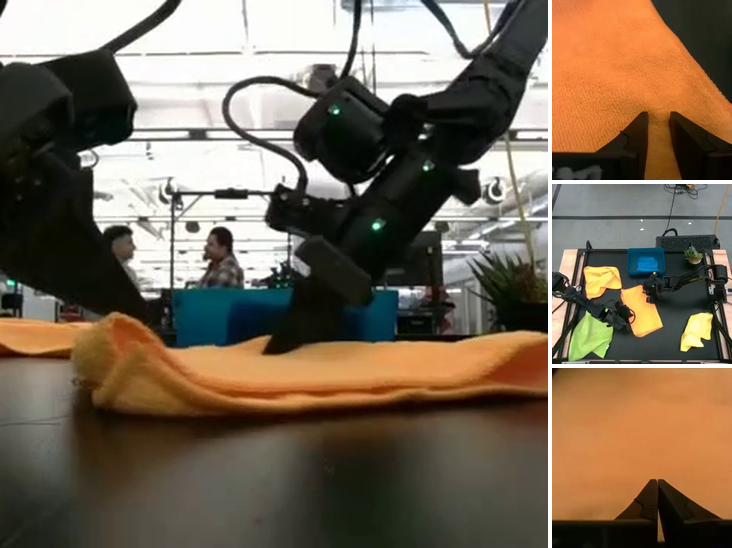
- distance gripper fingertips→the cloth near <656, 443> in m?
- 0.061 metres
